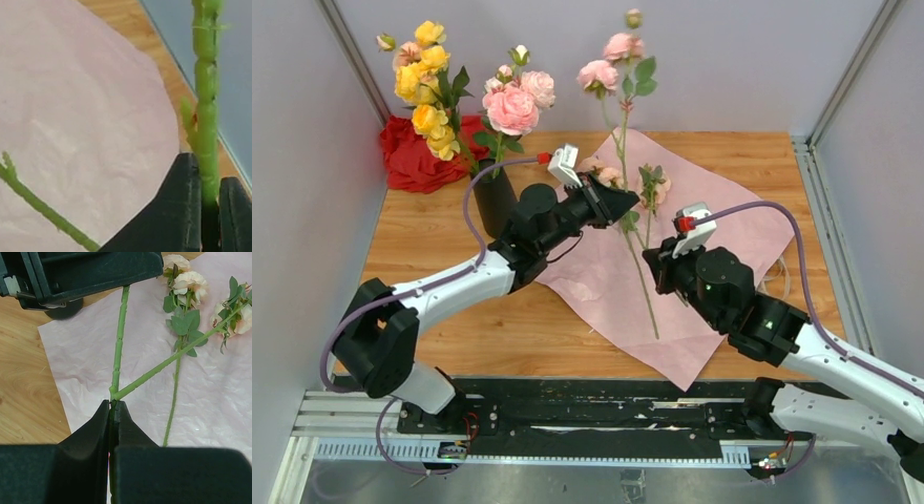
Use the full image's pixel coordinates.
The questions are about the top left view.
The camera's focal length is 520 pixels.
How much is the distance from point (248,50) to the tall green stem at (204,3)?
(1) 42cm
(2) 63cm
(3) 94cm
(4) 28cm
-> (2)
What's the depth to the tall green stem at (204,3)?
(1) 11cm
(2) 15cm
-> (1)
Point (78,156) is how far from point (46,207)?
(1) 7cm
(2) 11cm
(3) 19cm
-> (1)
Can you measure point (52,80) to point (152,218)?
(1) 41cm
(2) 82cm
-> (1)
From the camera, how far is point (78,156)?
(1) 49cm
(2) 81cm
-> (1)
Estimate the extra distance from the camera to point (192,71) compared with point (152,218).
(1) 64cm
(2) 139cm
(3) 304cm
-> (1)
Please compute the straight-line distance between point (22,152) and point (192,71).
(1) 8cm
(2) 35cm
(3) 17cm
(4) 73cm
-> (2)
